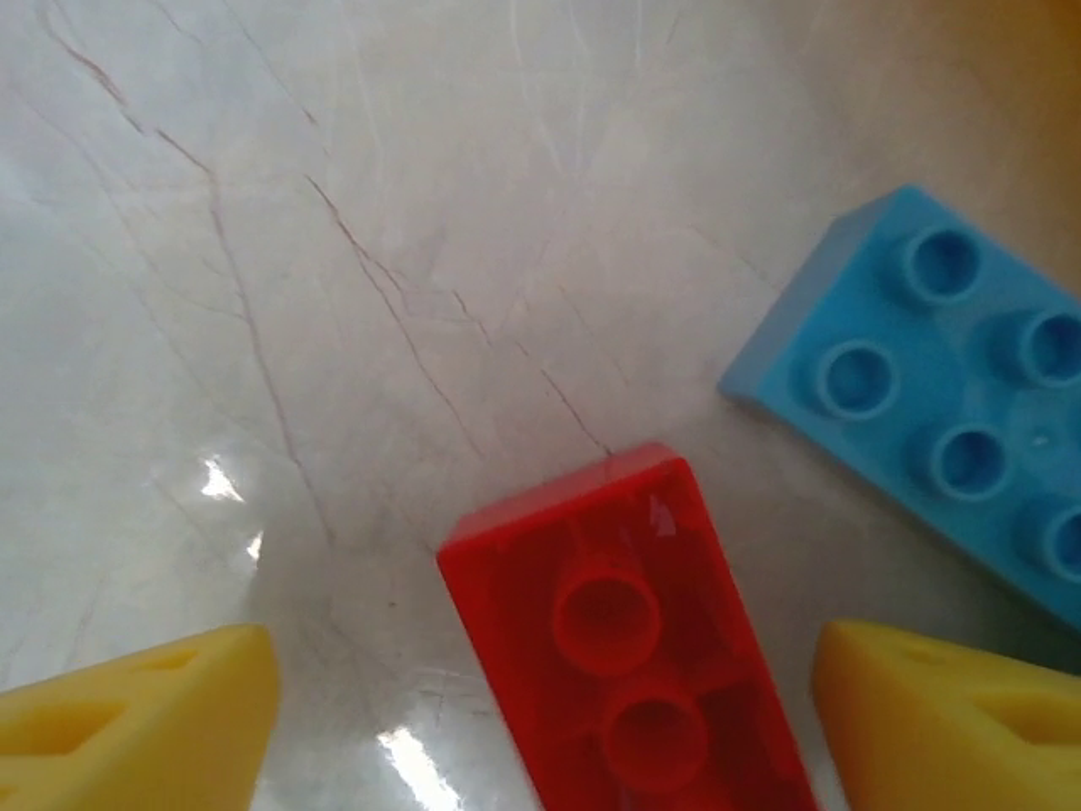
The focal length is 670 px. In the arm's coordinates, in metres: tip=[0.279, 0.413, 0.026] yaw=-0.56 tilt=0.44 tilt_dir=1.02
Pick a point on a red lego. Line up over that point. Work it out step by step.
Red lego: at (624, 651)
Spot straight below the gripper: (543, 658)
Offset right in the picture ≈ 0.009 m
Offset up in the picture ≈ 0.006 m
Picture right, in the arm's axes = (cos(yaw), sin(yaw)) = (cos(-0.56), sin(-0.56)) = (0.847, -0.531)
Picture up, in the arm's axes = (-sin(yaw), cos(yaw)) = (0.531, 0.847)
Move = offset right × picture right + offset up × picture up = 0.009 × (0.847, -0.531) + 0.006 × (0.531, 0.847) = (0.011, 0.000) m
Goal = tip + move = (0.279, 0.413) + (0.011, 0.000) = (0.290, 0.413) m
Length of the move = √(0.011² + 0.000²) = 0.011 m
Lined up before moving (within 0.02 m)? 0.011 < 0.02, so yes
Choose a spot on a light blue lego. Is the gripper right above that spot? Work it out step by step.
Light blue lego: at (946, 386)
Spot straight below the gripper: (543, 658)
Offset right in the picture ≈ 0.048 m
Offset up in the picture ≈ 0.037 m
Picture right, in the arm's axes = (cos(yaw), sin(yaw)) = (cos(-0.56), sin(-0.56)) = (0.847, -0.531)
Picture up, in the arm's axes = (-sin(yaw), cos(yaw)) = (0.531, 0.847)
Move = offset right × picture right + offset up × picture up = 0.048 × (0.847, -0.531) + 0.037 × (0.531, 0.847) = (0.060, 0.006) m
Goal = tip + move = (0.279, 0.413) + (0.060, 0.006) = (0.339, 0.419) m
Length of the move = √(0.060² + 0.006²) = 0.060 m
Lined up (within 0.02 m)? 0.060 ≥ 0.02, so no
